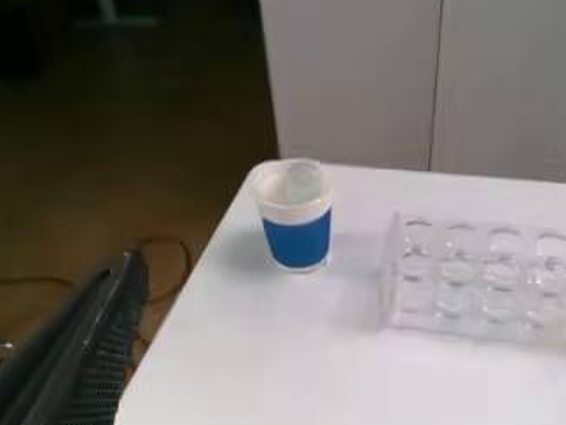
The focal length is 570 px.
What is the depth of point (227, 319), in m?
0.530
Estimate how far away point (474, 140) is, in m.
1.387
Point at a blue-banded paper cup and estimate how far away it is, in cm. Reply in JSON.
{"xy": [290, 184], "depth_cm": 53.1}
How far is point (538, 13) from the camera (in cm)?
114.2
